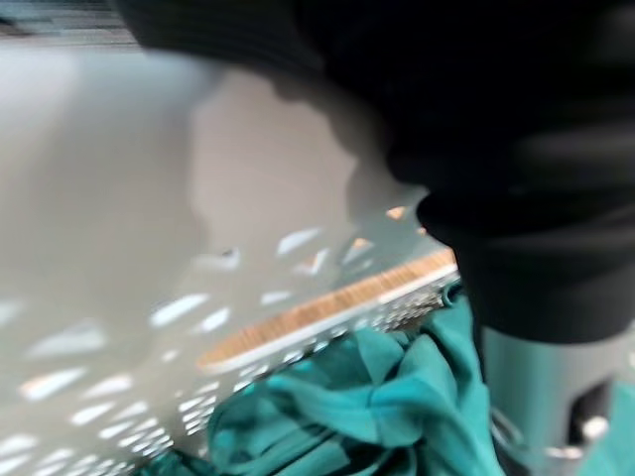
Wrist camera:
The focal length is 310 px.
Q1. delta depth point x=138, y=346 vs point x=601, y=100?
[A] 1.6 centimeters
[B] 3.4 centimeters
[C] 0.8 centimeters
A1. B

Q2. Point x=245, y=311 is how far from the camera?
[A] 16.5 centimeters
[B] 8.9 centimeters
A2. B

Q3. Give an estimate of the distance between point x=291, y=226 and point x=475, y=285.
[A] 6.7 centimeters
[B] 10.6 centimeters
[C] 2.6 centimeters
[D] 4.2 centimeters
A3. D

